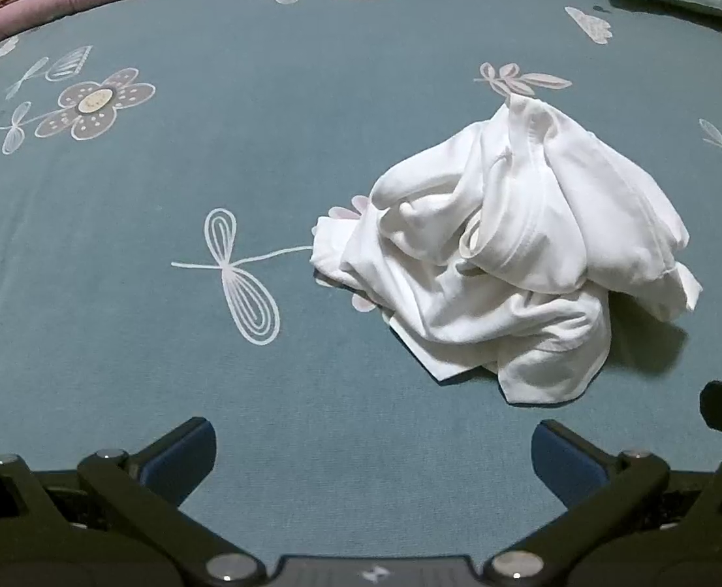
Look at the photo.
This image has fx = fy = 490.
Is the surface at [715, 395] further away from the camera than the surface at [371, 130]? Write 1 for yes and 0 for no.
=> 0
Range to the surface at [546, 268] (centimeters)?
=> 26.2cm.
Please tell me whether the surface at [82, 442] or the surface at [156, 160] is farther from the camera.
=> The surface at [156, 160].
